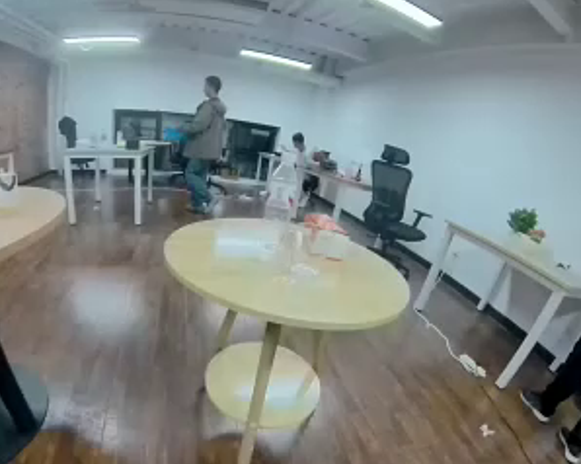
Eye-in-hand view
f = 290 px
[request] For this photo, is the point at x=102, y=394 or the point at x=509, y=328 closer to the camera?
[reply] the point at x=102, y=394
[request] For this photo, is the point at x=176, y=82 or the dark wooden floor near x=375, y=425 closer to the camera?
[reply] the dark wooden floor near x=375, y=425
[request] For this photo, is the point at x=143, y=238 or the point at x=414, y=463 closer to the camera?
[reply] the point at x=414, y=463
